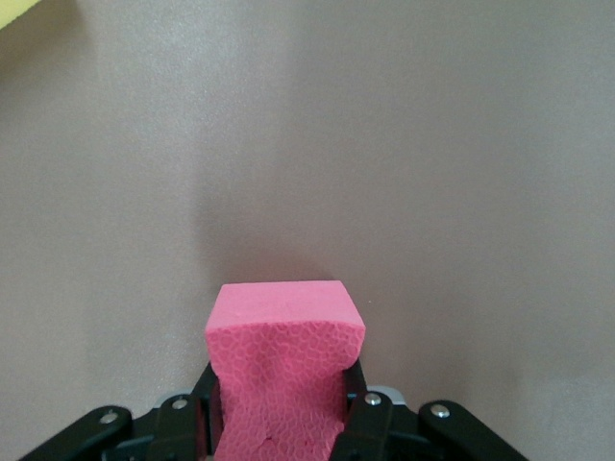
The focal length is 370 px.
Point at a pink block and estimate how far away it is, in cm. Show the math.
Pixel: (282, 338)
Edges: (214, 371), (341, 371)
Size in the image = 341 - 214 = 127 px
Actual size: about 4.6 cm
Depth = focal length * actual size / size in the image = 370 * 4.6 / 127 = 13.4 cm
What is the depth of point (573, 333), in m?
0.209
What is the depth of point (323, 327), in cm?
13.3
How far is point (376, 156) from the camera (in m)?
0.187
